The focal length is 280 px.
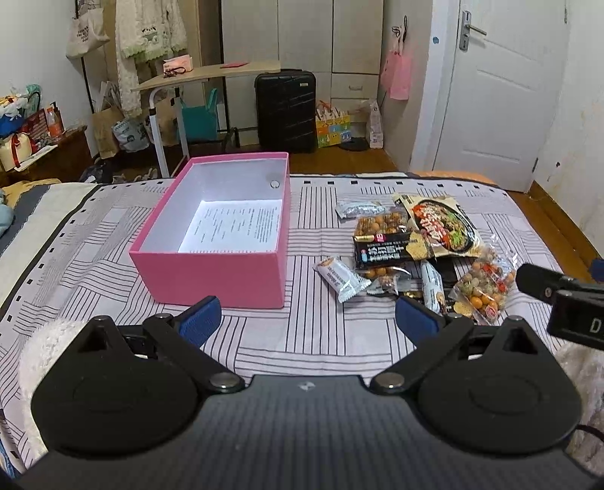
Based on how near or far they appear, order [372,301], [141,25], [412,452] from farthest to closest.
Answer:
[141,25] > [372,301] > [412,452]

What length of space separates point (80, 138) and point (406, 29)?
178.3 cm

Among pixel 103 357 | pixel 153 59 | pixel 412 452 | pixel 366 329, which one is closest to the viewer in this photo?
pixel 412 452

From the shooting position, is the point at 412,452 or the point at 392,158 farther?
the point at 392,158

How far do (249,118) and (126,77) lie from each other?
2.821 feet

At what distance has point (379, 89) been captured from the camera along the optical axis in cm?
171.2

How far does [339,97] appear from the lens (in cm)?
173.9

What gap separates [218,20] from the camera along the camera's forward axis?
1381mm

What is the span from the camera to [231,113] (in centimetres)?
166.6

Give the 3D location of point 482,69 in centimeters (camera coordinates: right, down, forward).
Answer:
(90.2, -83.8, 104.0)

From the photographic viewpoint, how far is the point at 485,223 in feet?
1.671

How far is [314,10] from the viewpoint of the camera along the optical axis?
52.10 inches

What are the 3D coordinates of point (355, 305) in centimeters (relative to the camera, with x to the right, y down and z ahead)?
(7.0, 10.1, 38.2)

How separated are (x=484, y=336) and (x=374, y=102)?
1829 millimetres

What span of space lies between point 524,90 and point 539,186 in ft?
2.212

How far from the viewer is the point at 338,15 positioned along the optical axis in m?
1.358

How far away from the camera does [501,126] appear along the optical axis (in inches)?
48.23

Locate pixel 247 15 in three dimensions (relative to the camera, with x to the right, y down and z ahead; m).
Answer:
(-0.344, -1.293, 1.271)

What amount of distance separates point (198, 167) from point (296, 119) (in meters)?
1.206

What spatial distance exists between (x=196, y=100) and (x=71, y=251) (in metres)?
1.525

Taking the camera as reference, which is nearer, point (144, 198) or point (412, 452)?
point (412, 452)

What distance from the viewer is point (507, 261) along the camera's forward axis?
0.400 m

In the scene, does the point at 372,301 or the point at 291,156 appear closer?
the point at 372,301
